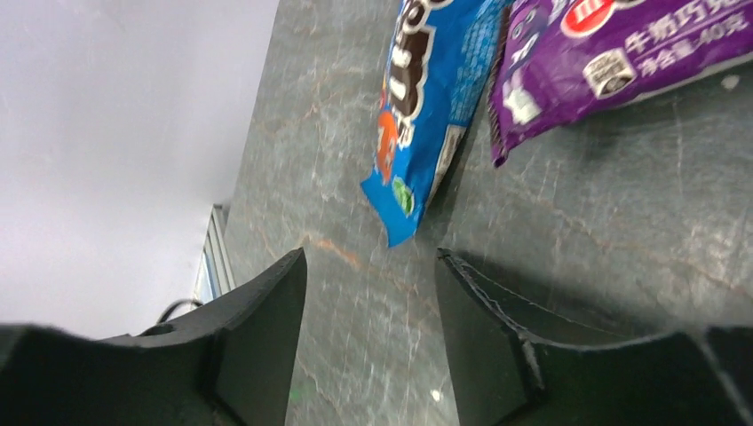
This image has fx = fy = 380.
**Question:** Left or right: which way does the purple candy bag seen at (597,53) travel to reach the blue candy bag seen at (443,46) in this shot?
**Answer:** left

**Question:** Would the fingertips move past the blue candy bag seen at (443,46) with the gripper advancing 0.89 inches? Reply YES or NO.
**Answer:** NO

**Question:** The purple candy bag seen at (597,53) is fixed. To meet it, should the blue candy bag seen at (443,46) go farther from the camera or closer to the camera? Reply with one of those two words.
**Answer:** closer

